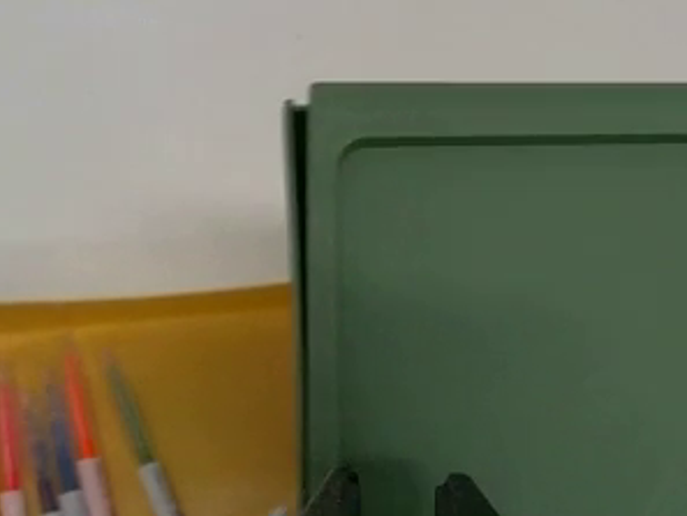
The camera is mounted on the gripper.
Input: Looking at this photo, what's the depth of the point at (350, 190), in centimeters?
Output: Approximately 15.8 centimeters.
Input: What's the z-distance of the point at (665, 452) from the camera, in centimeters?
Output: Depth: 15.1 centimeters.
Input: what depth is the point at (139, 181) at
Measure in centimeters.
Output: It's 40.7 centimeters away.
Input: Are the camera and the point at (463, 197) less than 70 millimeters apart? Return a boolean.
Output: False
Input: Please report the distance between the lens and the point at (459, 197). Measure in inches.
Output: It's about 6.2 inches away.
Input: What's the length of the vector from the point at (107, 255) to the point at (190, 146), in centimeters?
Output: Looks like 5.9 centimeters.
